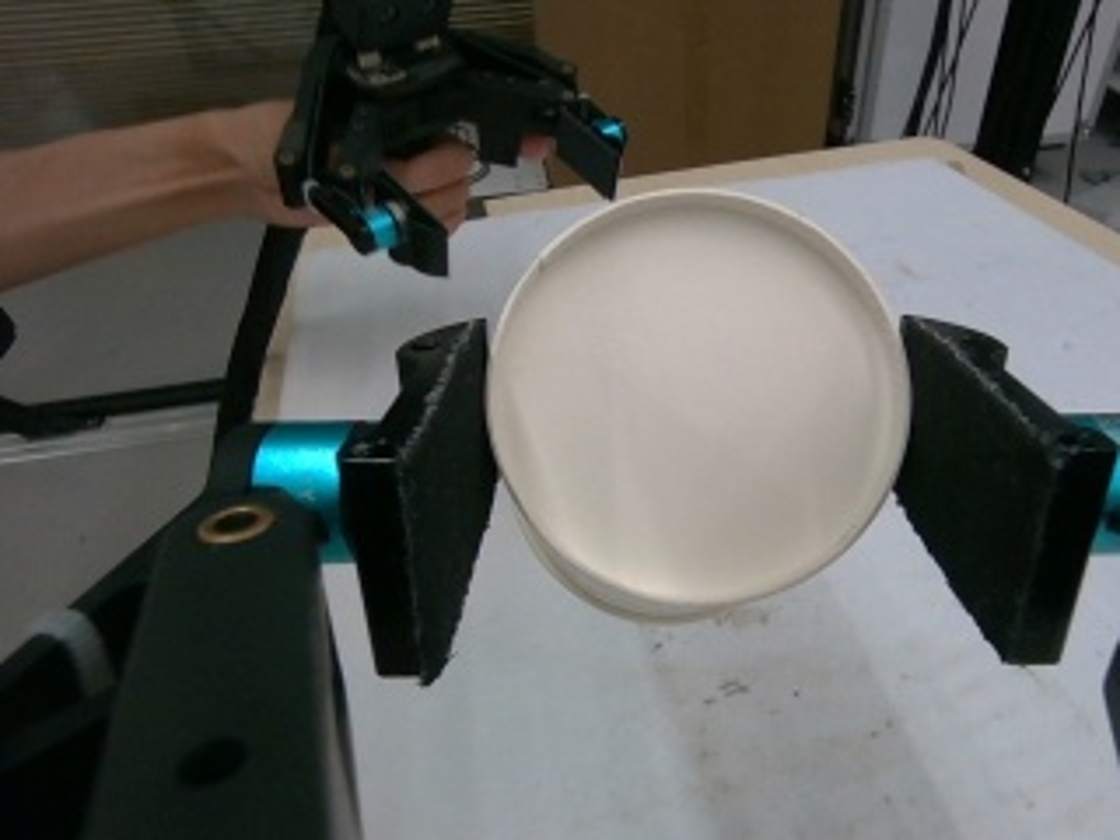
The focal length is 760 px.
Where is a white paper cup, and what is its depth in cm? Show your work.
Pixel: (701, 393)
Endpoints: (625, 199), (771, 593)
Size in the image = √((771 - 625)² + (593 - 199)²) = 420 px
Physical size ≈ 5.5 cm
Depth = focal length × physical size / size in the image = 760 × 5.5 / 420 = 10.0 cm
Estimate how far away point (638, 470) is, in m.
0.100
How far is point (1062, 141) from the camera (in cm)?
218.1
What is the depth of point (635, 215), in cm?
10.3
